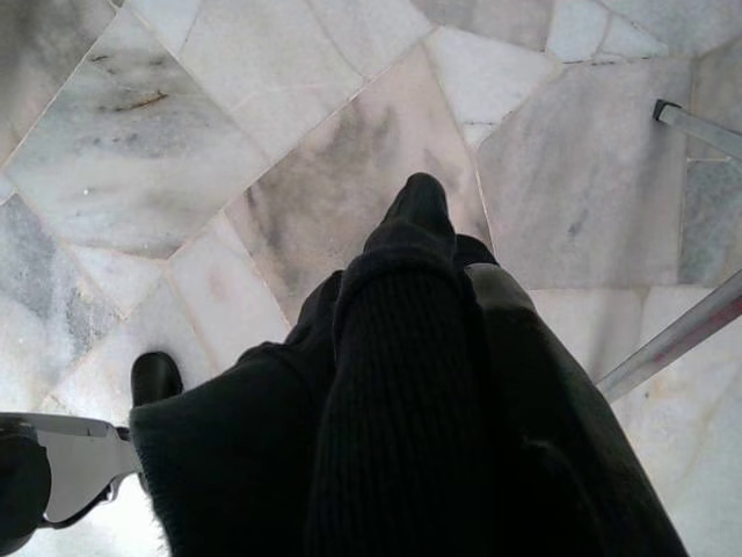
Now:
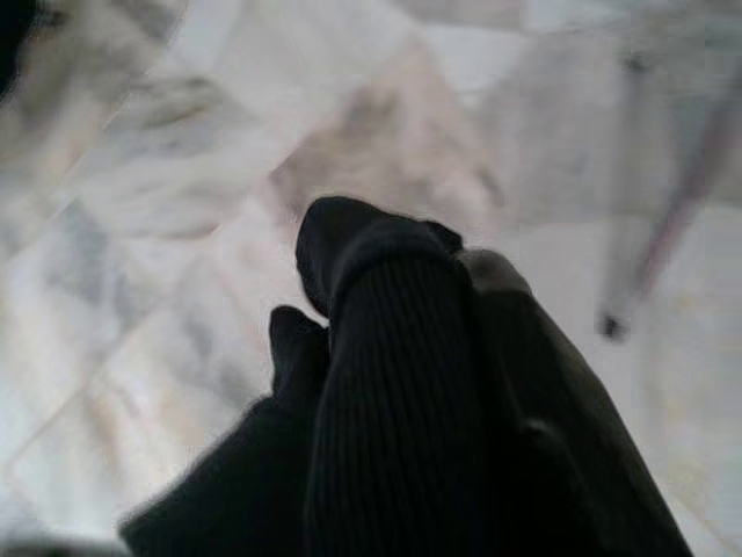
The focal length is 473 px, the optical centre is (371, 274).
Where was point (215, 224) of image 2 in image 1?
[179, 242]
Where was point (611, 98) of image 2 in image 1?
[628, 149]
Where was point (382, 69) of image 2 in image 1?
[381, 78]
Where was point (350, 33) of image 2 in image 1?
[348, 24]
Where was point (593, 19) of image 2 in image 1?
[626, 49]
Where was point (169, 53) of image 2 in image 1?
[127, 17]
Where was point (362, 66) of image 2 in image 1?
[358, 71]
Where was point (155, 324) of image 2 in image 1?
[113, 348]
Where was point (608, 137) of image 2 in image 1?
[616, 195]
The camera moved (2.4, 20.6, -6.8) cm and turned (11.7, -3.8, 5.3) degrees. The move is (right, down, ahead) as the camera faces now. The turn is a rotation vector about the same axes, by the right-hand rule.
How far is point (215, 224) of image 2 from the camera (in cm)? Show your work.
Match in image 1: (179, 242)
Lens distortion: small
Corrected for the turn = (179, 242) rotated by (-11.7, 3.8, -5.3) degrees = (215, 355)
Parallax in y = 355 − 224 = 131 px
Pixels from centre = 355 − 274 = 81 px
Depth = (focal length × move down − pixels from centre × move ahead) ÷ parallax = (473 × 20.6 − 81 × (-6.8)) ÷ 131 = (9743.8 − (-550.8)) ÷ 131 = 10294.6 ÷ 131 = 78.6 cm
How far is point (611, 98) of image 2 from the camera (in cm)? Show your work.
Match in image 1: (628, 149)
Lens distortion: small
Corrected for the turn = (628, 149) rotated by (-11.7, 3.8, -5.3) degrees = (651, 221)
Parallax in y = 221 − 98 = 123 px
Pixels from centre = 221 − 274 = -53 px
Depth = (focal length × move down − pixels from centre × move ahead) ÷ parallax = (473 × 20.6 − (-53) × (-6.8)) ÷ 123 = (9743.8 − 360.4) ÷ 123 = 9383.4 ÷ 123 = 76.3 cm
